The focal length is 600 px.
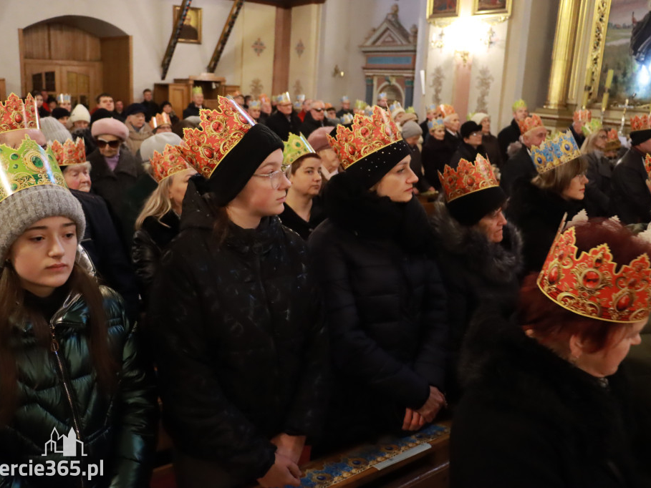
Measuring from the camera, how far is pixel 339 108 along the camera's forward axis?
1889cm

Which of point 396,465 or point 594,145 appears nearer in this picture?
point 396,465

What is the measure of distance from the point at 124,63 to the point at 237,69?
3.42m

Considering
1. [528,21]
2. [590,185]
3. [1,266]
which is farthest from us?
[528,21]

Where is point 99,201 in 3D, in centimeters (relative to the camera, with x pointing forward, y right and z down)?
(324, -124, -23)

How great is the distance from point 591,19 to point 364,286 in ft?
41.6

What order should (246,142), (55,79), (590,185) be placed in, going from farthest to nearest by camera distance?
(55,79), (590,185), (246,142)

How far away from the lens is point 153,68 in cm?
1610

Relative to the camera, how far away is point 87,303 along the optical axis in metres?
1.87

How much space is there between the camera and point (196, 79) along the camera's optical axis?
1625 cm

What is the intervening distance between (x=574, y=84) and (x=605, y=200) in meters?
9.28

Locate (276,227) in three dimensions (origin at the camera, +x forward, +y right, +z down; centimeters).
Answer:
(224, -18, -6)

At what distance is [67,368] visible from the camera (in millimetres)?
1812

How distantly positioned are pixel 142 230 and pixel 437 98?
13.4 metres

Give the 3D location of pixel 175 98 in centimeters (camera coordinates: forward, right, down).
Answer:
(1606, -408, -395)

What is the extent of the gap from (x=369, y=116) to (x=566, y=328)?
5.66ft

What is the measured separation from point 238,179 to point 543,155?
9.67ft

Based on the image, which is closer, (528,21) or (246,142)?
(246,142)

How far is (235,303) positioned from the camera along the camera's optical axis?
2031 millimetres

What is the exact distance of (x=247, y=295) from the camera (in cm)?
205

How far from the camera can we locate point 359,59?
19.2 metres

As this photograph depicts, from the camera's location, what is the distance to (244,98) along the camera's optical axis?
49.9 feet

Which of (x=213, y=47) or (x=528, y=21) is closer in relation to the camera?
(x=528, y=21)
